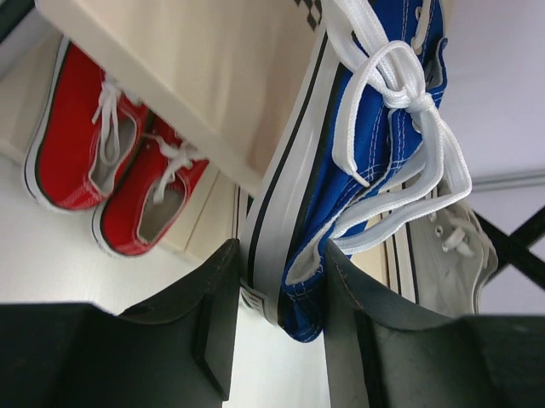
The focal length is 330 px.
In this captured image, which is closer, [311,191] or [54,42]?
[311,191]

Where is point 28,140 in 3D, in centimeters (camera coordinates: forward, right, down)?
(28.2, -21.3, -5.5)

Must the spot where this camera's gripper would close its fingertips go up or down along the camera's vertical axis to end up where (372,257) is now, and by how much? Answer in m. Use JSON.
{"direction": "down", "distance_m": 0.031}

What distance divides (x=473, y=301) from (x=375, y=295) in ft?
1.000

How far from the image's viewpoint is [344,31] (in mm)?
120

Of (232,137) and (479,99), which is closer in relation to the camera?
(232,137)

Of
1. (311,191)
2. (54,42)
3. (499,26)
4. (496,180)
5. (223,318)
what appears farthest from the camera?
(496,180)

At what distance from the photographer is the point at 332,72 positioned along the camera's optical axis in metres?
0.122

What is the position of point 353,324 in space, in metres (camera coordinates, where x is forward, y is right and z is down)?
(0.070, 0.016, 0.025)

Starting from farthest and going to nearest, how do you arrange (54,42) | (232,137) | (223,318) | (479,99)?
(479,99), (54,42), (232,137), (223,318)

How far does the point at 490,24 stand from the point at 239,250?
0.480m

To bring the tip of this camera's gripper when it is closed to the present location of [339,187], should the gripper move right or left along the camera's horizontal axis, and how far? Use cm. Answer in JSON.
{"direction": "right", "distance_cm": 2.2}

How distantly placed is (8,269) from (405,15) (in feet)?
1.158

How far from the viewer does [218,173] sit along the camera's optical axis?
44.8 cm

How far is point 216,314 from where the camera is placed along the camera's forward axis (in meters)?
0.088

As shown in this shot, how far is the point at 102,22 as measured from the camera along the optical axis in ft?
0.442

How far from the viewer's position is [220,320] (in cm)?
9.4

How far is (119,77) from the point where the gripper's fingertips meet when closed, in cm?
10.8

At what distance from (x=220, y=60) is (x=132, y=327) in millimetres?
170

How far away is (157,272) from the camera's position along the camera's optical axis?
0.393m

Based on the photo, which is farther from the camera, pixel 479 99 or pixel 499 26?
pixel 479 99

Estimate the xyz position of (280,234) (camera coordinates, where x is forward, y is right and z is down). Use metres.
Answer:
(0.122, 0.001, 0.011)

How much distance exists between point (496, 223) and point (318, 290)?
0.868 metres

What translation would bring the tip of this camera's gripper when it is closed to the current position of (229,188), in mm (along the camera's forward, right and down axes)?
(312, -66, -42)

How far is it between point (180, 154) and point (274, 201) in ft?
0.755

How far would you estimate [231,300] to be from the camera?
11.3cm

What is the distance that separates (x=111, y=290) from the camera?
352 millimetres
